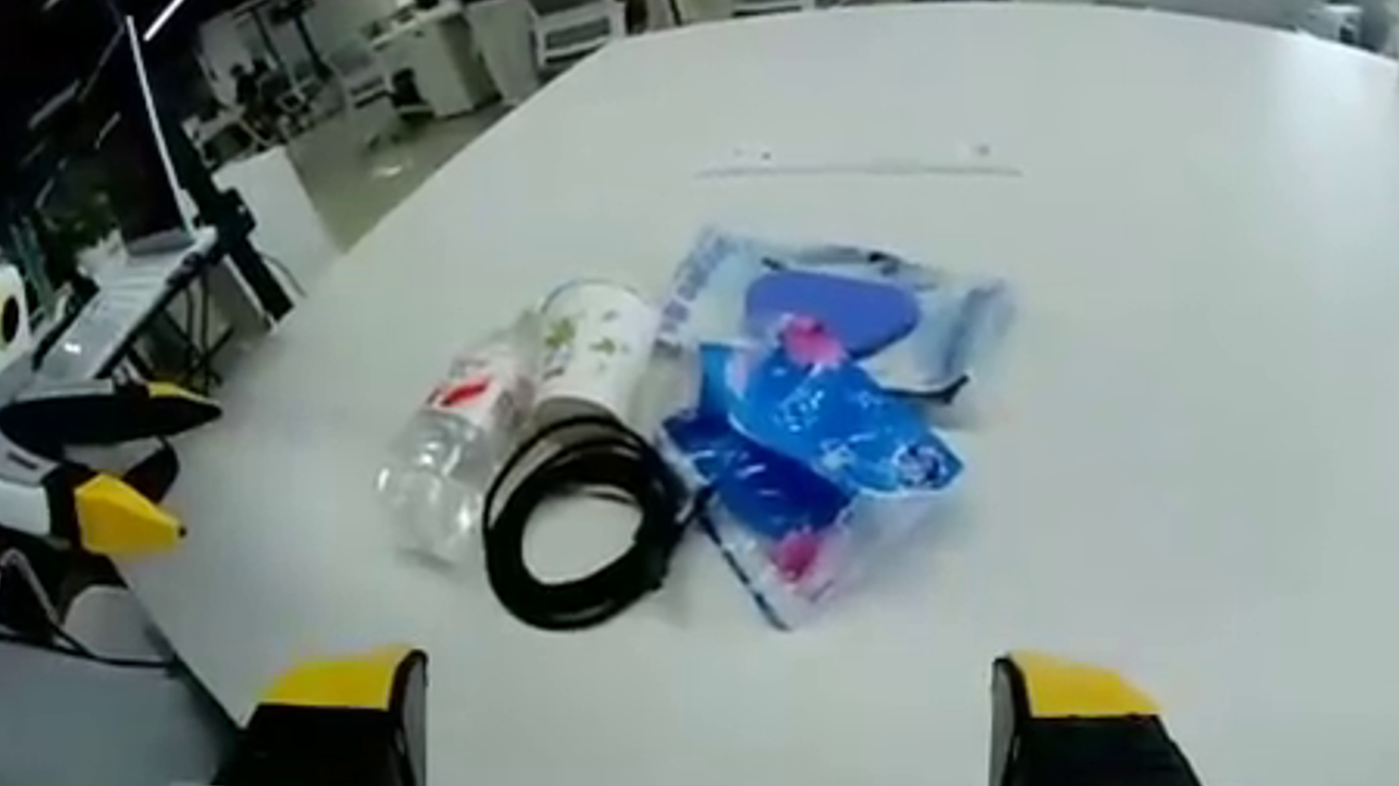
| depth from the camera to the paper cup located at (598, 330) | 35.1 centimetres |
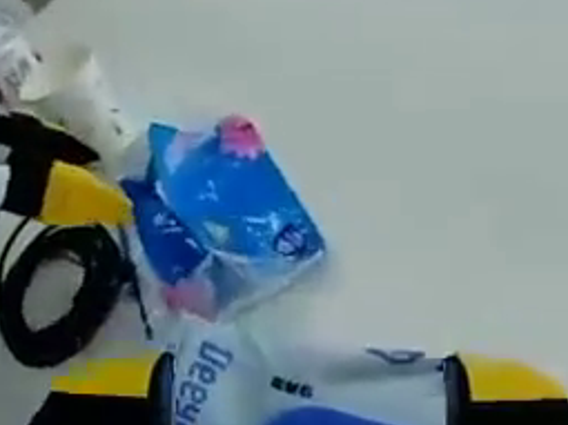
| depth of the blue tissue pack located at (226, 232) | 25.3 centimetres |
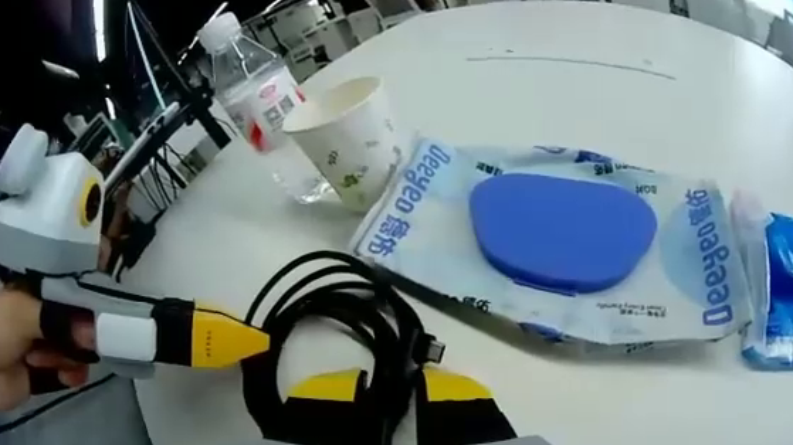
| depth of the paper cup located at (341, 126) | 15.6 centimetres |
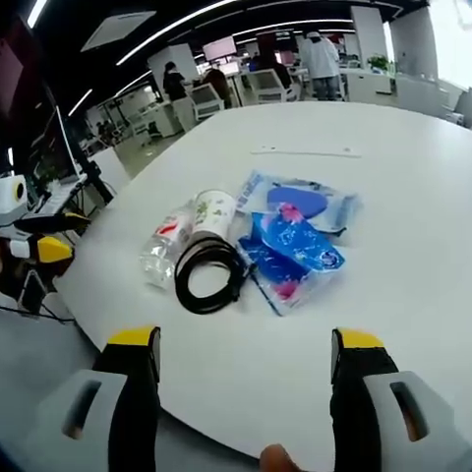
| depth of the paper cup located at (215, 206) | 31.4 centimetres |
